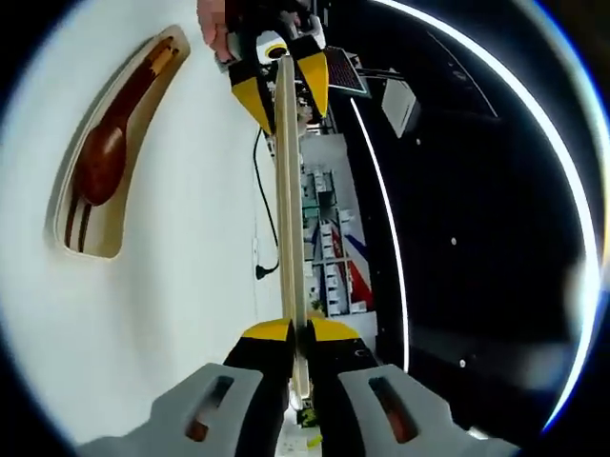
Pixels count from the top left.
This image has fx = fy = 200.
Identify whichever of pixel column 223, row 299 and pixel column 295, row 206 lies farther from the camera.
Answer:
Pixel column 223, row 299
Which of pixel column 409, row 351 and pixel column 262, row 104 is the camera farther from?
Answer:
Pixel column 409, row 351
Depth comparison between pixel column 261, row 99 and pixel column 216, row 89: which is farther?
Answer:
Pixel column 216, row 89
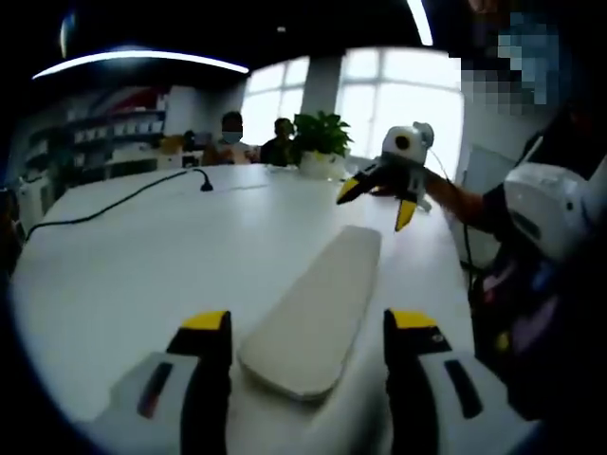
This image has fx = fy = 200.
Identify whichever of pixel column 195, row 235 and pixel column 245, row 299 lies farther from the camera.
Answer:
Pixel column 195, row 235
Which of pixel column 412, row 165 and pixel column 205, row 93 is the camera farther from?
Answer:
Pixel column 205, row 93
Depth comparison between pixel column 350, row 123 and pixel column 361, row 253: which is farther?
Answer:
Pixel column 350, row 123
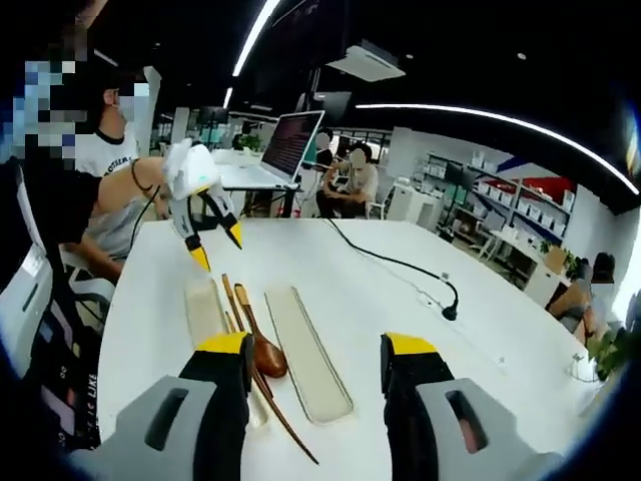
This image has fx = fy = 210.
Identify whichever of pixel column 396, row 125 and pixel column 341, row 343 lies farther from the camera.
Answer:
Pixel column 396, row 125
Which of pixel column 325, row 265 and pixel column 430, row 174 is the camera farther from?
Answer:
Pixel column 430, row 174
Depth comparison between pixel column 155, row 138 and pixel column 319, row 245: which is farther?
Answer:
Pixel column 155, row 138
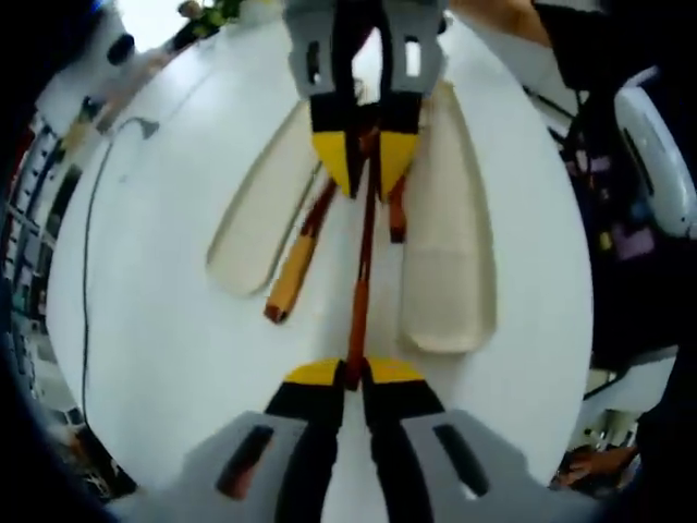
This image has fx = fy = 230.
Identify whichever of pixel column 427, row 118 and pixel column 441, row 385 lies farther from the camera.
Answer:
Pixel column 427, row 118
